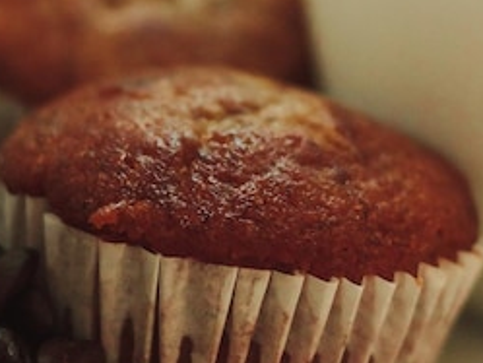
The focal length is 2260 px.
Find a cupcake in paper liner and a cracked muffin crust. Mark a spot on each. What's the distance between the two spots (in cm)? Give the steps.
Cupcake in paper liner: at (249, 257), depth ≈ 29.8 cm
Cracked muffin crust: at (241, 175), depth ≈ 30.5 cm
Difference across the image ≈ 1.1 cm
Depth difference = 30.5 - 29.8 = 0.7 cm
Straight-line distance = sqrt(difference across the image^2 + depth difference^2) = sqrt(1.1^2 + 0.7^2) = 1.3 cm
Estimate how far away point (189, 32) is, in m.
0.373
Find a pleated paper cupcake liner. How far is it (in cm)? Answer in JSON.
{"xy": [257, 344], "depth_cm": 30.4}
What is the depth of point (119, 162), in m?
0.307
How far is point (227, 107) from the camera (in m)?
0.320
